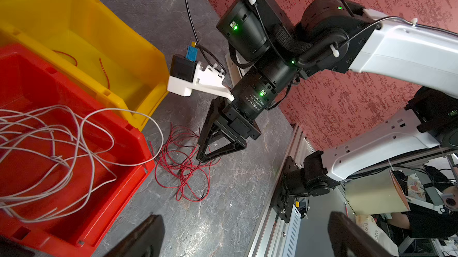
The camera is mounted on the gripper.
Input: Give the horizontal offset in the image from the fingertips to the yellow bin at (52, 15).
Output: Maybe 26.1 centimetres to the left.
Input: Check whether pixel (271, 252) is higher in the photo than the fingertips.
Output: No.
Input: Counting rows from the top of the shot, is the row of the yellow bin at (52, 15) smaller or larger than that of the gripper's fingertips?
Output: The row number is smaller for the yellow bin at (52, 15).
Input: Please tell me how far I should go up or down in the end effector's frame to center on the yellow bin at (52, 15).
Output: The gripper should go 10.4 centimetres up.
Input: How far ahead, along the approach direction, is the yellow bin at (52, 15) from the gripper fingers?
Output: It's 20.8 centimetres.
